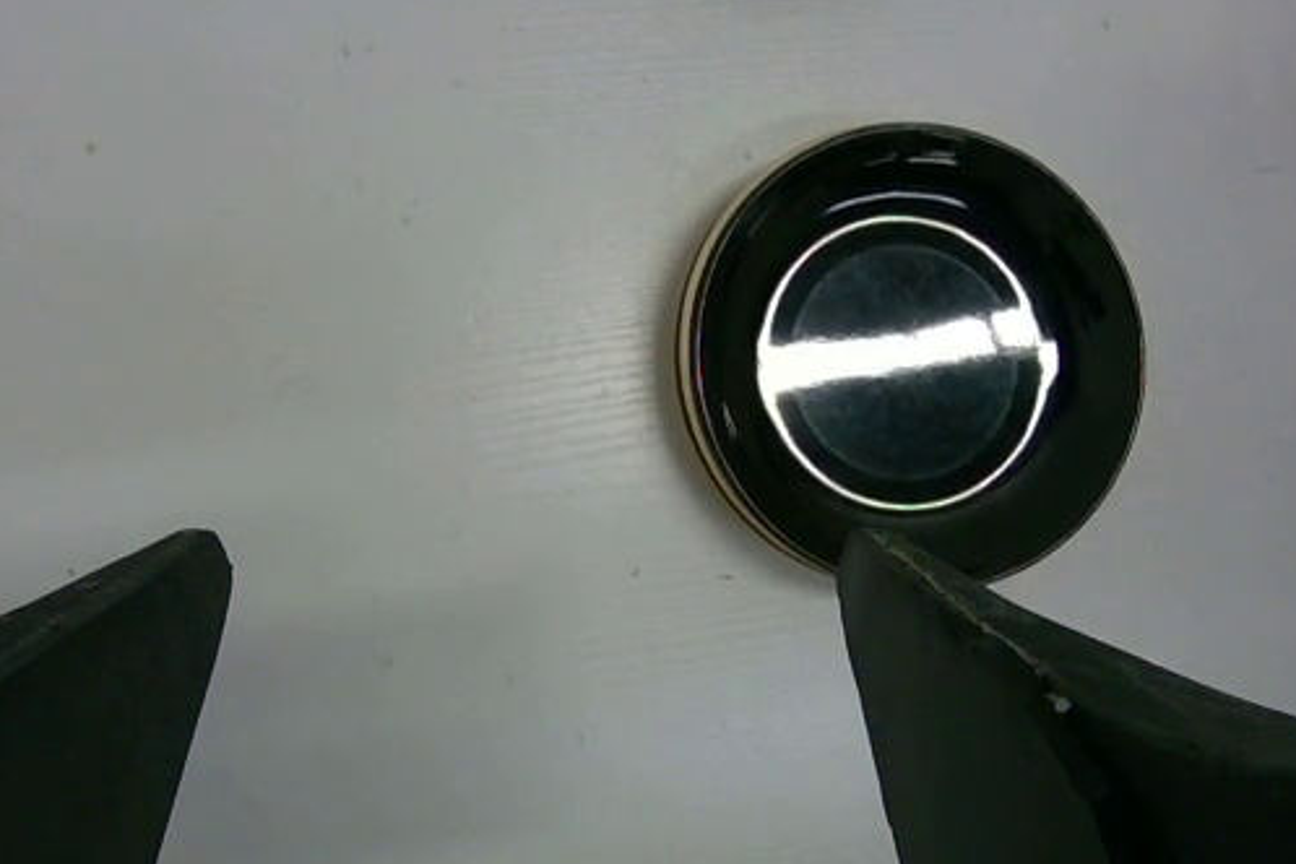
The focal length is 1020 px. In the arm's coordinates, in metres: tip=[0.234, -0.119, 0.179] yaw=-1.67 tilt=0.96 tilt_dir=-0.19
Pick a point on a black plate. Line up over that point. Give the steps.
Black plate: pixel (914, 334)
Going straight down, the gripper lands at: (482, 531)
Gap right in the image ≈ 0.139 m
Gap up in the image ≈ 0.063 m
Image right, in the arm's axes = (cos(yaw), sin(yaw)) = (cos(-1.67), sin(-1.67)) = (-0.099, -0.995)
Image up, in the arm's axes = (-sin(yaw), cos(yaw)) = (0.995, -0.099)
Move = gap right × image right + gap up × image up = 0.139 × (-0.099, -0.995) + 0.063 × (0.995, -0.099) = (0.049, -0.145) m
Goal = tip + move = (0.234, -0.119) + (0.049, -0.145) = (0.283, -0.264) m
Length of the move = √(0.049² + (-0.145)²) = 0.153 m
Lined up before moving (within 0.02 m)? 0.153 ≥ 0.02, so no
